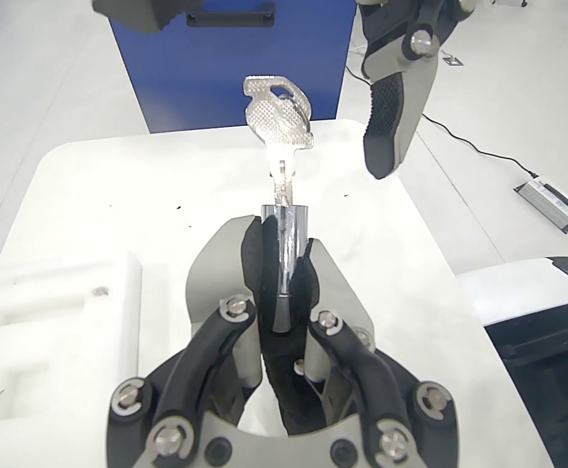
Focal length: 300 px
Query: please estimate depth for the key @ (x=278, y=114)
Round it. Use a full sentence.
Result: From the viewpoint of this photo, the key @ (x=278, y=114) is 12 centimeters away.
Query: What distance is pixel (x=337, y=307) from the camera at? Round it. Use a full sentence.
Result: From where the picture was taken, pixel (x=337, y=307) is about 9 centimeters away.
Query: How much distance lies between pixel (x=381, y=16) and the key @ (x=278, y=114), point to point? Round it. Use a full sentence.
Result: Pixel (x=381, y=16) and the key @ (x=278, y=114) are 6 centimeters apart.
